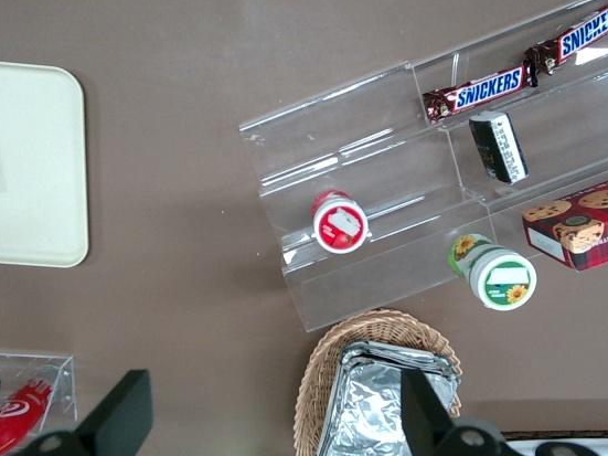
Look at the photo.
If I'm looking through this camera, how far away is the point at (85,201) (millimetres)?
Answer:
586 millimetres.
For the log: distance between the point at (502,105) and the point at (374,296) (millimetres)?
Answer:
290 millimetres.
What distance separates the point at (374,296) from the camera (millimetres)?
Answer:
502 millimetres.
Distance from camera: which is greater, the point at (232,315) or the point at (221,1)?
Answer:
The point at (232,315).
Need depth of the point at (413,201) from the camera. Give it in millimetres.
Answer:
587 millimetres.
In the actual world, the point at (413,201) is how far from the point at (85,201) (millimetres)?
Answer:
437 millimetres.
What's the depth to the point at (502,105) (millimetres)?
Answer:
547 millimetres.
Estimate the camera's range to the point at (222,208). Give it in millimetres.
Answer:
592 millimetres.
